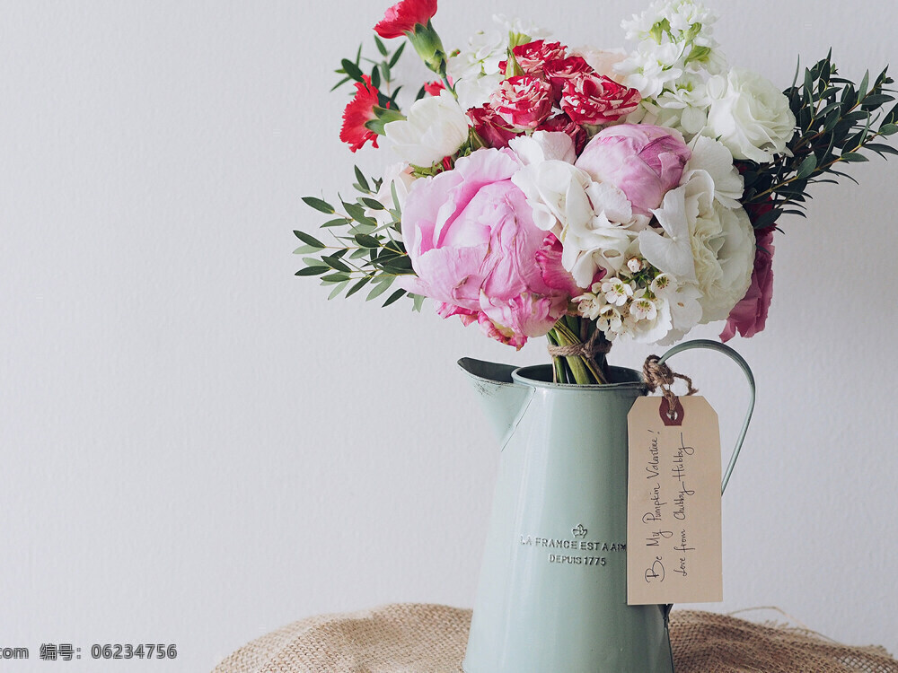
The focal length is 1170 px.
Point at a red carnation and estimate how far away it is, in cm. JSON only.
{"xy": [596, 99], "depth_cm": 65.0}
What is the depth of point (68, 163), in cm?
94.8
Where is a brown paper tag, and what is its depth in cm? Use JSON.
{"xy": [673, 502], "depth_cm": 70.1}
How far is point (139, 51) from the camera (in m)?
0.939
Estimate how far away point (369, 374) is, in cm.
94.9
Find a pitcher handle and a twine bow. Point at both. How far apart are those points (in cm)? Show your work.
Pitcher handle: at (751, 388), depth ≈ 74.8 cm
Twine bow: at (582, 348), depth ≈ 70.2 cm
Offset across the image ≈ 12.0 cm
Depth offset = 74.8 − 70.2 = 4.6 cm
Distance = √(offset across the image² + depth offset²) = √(12.0² + 4.6²) = 12.9 cm
